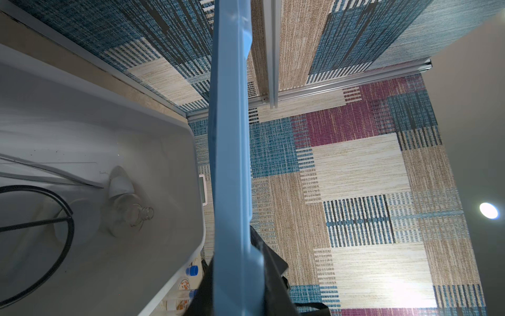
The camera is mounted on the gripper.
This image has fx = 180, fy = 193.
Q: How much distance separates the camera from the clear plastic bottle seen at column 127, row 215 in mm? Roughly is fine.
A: 324 millimetres.
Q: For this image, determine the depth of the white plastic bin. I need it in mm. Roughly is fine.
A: 373 millimetres.
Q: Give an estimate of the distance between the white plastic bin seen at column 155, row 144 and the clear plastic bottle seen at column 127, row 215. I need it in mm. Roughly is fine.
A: 135 millimetres.
